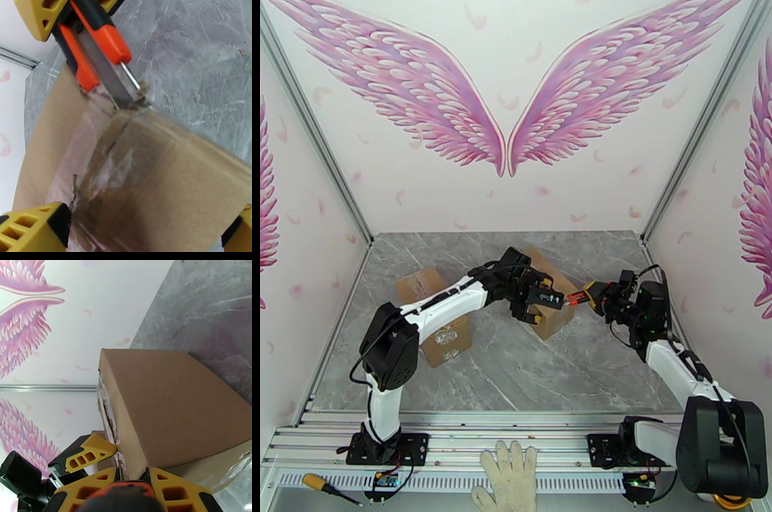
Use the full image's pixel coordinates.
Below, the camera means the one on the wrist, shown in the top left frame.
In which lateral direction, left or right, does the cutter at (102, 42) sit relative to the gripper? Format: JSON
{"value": "left"}
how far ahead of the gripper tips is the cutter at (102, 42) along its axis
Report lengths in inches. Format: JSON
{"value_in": 1.1}
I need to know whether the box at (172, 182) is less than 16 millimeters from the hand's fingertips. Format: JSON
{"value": false}
